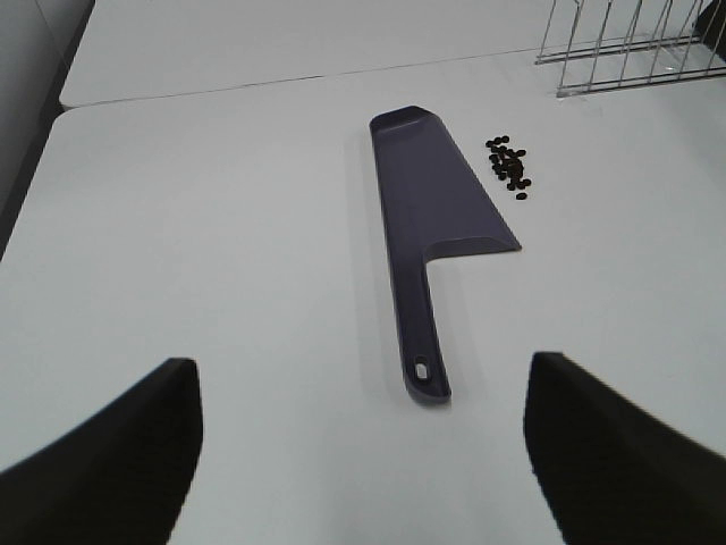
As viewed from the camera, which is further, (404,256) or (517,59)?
(517,59)

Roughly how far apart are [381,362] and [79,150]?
1.281 ft

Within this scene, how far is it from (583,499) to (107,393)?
1.224 feet

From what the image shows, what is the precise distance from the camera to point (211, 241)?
482mm

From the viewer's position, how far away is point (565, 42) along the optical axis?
0.65 meters

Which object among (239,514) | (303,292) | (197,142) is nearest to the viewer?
(239,514)

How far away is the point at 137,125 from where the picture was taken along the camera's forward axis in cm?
59.5

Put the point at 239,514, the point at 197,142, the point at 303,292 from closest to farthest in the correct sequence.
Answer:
the point at 239,514 → the point at 303,292 → the point at 197,142

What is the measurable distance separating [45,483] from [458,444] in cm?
31.7

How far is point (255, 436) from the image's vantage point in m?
0.37

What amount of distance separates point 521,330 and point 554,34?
16.50 inches

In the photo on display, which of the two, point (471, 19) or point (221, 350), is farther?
point (471, 19)

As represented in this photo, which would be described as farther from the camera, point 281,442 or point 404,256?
point 404,256

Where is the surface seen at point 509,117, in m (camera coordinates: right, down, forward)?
(0.151, -0.132, 0.570)

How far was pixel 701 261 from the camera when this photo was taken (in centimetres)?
44.1

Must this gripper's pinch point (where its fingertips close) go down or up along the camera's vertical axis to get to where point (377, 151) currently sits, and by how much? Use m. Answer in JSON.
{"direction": "up", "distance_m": 0.125}

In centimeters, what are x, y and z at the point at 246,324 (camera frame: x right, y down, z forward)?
(-8.7, 5.8, 42.5)

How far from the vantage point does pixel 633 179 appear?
503 millimetres

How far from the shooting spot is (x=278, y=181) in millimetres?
527

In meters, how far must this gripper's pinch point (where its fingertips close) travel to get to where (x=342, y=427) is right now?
0.26

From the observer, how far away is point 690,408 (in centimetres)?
36.4

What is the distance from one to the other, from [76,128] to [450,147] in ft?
1.29

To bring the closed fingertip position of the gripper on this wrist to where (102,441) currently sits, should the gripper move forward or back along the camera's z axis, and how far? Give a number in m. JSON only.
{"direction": "back", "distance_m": 0.037}

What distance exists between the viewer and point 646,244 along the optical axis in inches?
17.90

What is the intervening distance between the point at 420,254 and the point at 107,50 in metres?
0.50

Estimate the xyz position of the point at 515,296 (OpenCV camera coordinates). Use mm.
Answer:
(118, 38, 428)

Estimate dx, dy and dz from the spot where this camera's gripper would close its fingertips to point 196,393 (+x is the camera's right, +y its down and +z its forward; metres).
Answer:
(-0.034, -0.001, -0.003)
